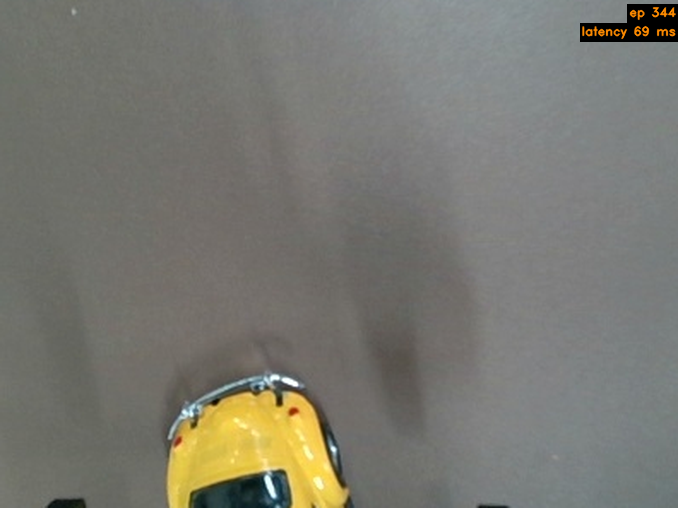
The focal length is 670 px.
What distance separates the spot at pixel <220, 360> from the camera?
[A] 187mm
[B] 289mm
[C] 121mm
[A] 187mm
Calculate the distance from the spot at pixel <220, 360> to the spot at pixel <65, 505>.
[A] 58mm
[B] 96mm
[A] 58mm
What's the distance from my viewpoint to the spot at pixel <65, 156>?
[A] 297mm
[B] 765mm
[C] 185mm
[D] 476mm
[C] 185mm
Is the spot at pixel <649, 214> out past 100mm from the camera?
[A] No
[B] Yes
[B] Yes
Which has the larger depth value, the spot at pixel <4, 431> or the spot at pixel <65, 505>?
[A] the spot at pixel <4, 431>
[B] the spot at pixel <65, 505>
[A] the spot at pixel <4, 431>
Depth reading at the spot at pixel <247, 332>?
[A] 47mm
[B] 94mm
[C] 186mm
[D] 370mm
[C] 186mm
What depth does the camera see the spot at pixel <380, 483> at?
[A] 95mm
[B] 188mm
[B] 188mm
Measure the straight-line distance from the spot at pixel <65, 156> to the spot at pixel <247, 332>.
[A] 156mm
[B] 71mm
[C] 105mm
[B] 71mm
